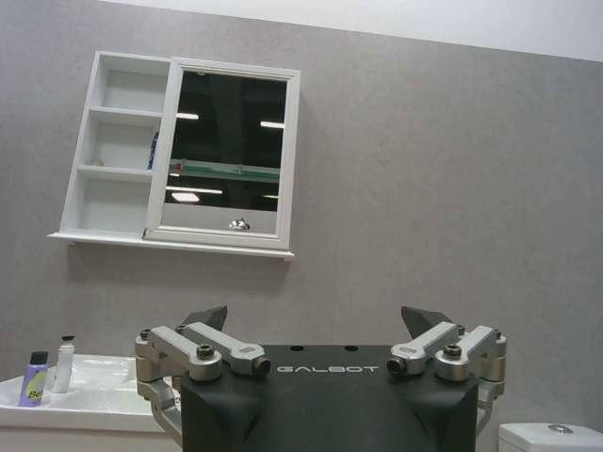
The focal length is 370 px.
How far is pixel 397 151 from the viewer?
4.463ft

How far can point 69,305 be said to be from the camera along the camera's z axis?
118.9 centimetres

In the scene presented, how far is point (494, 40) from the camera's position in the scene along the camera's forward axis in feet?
4.739

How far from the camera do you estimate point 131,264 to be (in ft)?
4.023

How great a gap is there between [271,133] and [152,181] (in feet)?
1.411

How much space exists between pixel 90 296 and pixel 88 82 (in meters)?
0.785

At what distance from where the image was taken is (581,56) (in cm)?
145.7

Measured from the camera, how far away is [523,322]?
1.276 meters

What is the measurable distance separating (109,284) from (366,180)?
95.8 cm

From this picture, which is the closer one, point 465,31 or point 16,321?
point 16,321

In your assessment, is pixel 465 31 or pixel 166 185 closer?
pixel 166 185

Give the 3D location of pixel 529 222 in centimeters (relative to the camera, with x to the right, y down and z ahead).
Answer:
(85.6, -2.1, 133.3)

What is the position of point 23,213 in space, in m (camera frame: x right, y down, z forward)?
(-0.926, -0.051, 1.231)

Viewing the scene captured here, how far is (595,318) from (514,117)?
790 millimetres

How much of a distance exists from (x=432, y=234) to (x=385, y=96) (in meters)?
0.550

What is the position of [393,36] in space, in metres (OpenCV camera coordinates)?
(0.379, -0.750, 1.416)

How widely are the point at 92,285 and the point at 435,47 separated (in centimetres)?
152.8

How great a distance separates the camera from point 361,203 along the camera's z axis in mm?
1324

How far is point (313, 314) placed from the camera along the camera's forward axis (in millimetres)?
1250

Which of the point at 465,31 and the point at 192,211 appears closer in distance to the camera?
the point at 192,211

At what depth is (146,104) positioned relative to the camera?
134.1 centimetres
